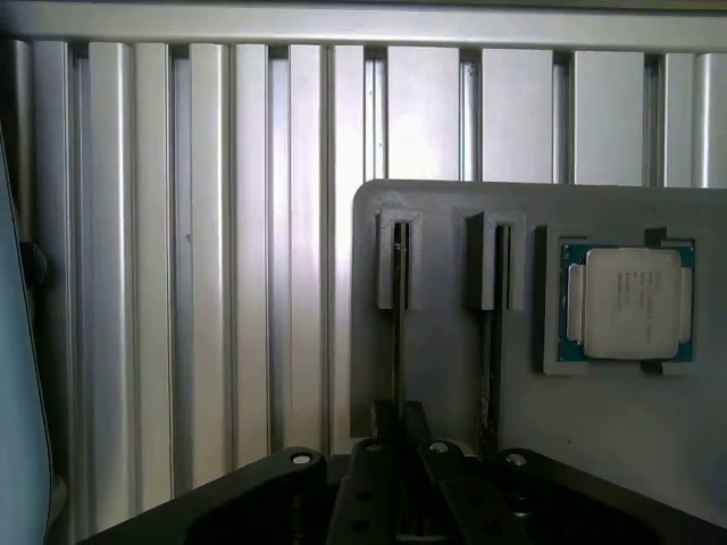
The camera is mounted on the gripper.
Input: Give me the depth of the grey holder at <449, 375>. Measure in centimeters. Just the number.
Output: 18.1
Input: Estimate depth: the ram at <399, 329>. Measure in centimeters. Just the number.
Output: 17.0
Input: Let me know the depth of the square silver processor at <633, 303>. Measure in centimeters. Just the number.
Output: 16.9
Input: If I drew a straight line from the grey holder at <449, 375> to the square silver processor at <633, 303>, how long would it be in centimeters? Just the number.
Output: 7.5
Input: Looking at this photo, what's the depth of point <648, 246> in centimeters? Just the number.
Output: 17.3
